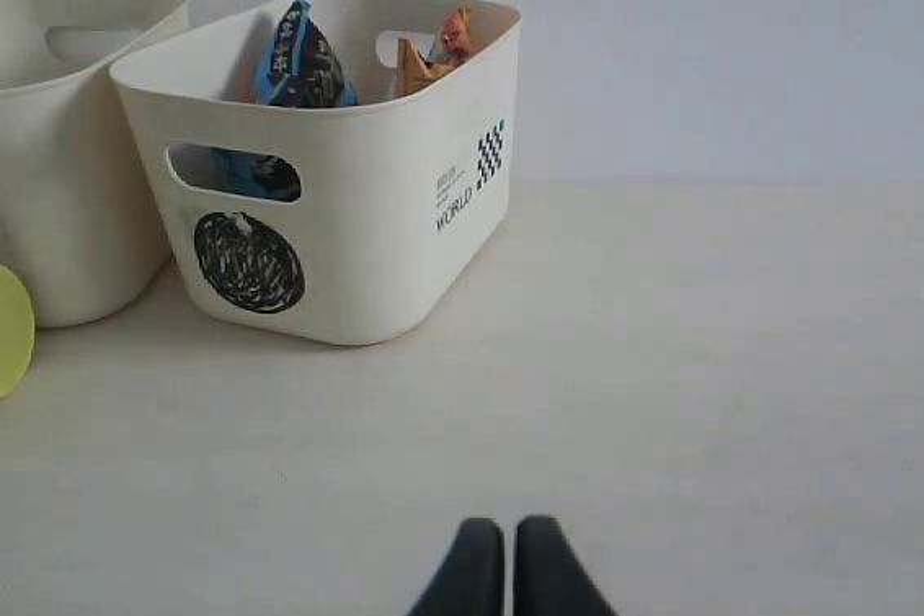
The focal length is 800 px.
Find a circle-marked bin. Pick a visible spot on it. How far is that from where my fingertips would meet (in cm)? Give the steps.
Where the fingertips would meet: pixel (516, 571), depth ≈ 12.0 cm
Circle-marked bin: pixel (346, 265), depth ≈ 42.9 cm
Forward = object depth − fingertip depth = 42.9 − 12.0 = 30.9 cm
Right of the fingertips ≈ -9.2 cm
Down from the fingertips ≈ -8.1 cm
Distance = √(forward² + right² + down²) = √(30.9² + (-9.2)² + (-8.1)²) = 33.2 cm
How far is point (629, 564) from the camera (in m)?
0.340
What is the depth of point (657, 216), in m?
0.613
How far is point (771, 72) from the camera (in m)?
0.611
